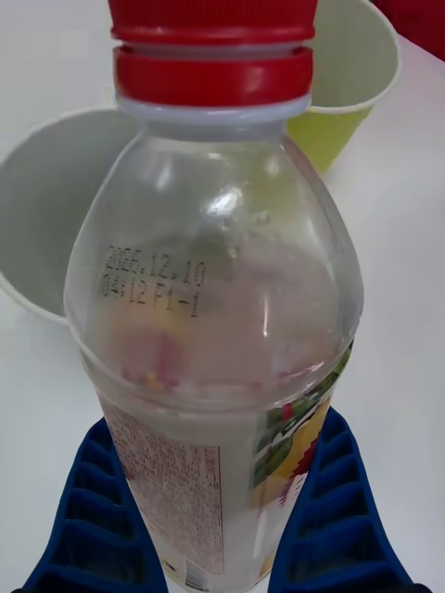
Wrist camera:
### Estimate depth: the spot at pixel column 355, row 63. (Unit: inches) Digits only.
17.1

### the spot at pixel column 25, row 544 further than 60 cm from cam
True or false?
False.

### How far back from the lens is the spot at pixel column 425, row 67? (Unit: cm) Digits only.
71.7

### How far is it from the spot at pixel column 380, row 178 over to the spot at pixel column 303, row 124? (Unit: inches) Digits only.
12.3

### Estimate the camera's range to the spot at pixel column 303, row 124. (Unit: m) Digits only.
0.361

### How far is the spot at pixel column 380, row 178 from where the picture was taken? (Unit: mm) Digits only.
611

